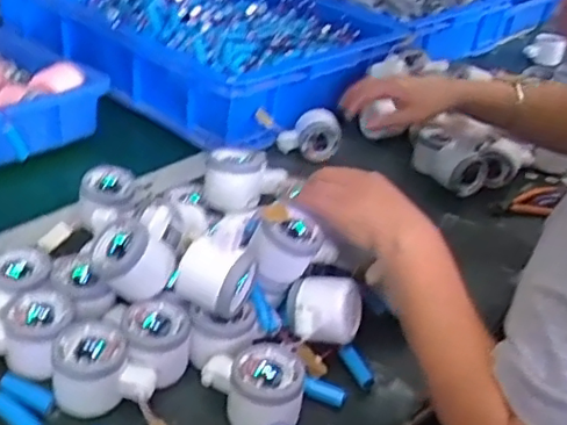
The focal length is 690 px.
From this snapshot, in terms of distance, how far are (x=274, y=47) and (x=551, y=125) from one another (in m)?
0.404

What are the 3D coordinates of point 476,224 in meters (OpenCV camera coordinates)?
(0.239, 0.015, 0.861)

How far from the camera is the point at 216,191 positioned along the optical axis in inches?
27.28

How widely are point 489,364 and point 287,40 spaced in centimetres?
65.9

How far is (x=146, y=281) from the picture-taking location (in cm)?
60.2

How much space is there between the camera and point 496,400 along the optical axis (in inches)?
19.37

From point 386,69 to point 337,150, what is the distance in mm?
161

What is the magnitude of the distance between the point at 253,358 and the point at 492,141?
534 mm

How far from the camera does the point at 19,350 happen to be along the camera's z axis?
54.8 cm

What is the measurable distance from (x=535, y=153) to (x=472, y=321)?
503 mm

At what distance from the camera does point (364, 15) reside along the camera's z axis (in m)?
1.157

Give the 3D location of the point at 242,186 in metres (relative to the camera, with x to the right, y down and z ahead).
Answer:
(-0.042, -0.027, 0.697)

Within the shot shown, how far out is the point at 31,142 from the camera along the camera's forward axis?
31.31 inches

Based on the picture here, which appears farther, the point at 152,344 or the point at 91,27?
the point at 91,27

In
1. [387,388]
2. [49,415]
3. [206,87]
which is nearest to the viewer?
[49,415]

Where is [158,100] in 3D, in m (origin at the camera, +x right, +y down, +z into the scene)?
(-0.171, -0.154, 0.932)

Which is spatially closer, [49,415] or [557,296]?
[557,296]

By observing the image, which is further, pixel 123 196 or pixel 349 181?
pixel 123 196

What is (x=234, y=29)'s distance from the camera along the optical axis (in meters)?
1.007

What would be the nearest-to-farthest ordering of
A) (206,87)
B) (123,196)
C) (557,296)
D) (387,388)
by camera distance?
1. (557,296)
2. (387,388)
3. (123,196)
4. (206,87)

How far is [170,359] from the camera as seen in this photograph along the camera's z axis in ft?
1.837

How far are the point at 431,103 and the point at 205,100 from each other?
11.05 inches

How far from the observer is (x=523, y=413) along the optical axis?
471mm
